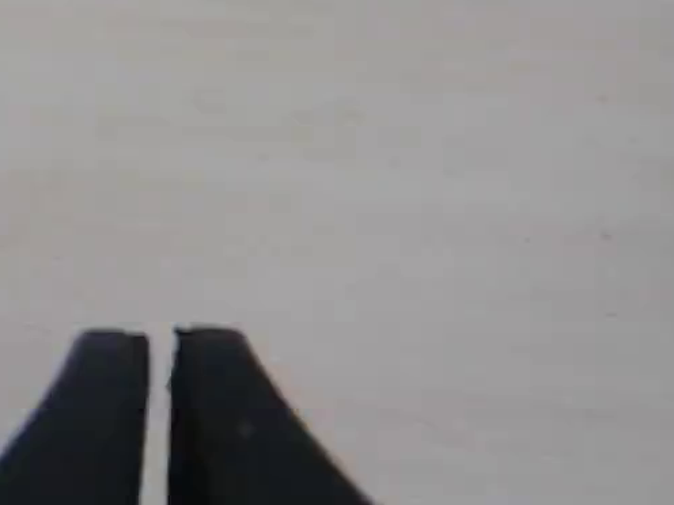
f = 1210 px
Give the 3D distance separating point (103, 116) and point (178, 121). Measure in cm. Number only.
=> 3.0
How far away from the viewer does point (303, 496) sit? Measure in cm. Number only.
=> 8.6
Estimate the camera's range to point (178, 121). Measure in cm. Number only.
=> 47.2
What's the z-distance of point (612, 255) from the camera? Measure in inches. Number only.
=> 18.5
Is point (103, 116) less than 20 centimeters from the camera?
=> no
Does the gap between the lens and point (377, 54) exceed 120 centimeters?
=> no
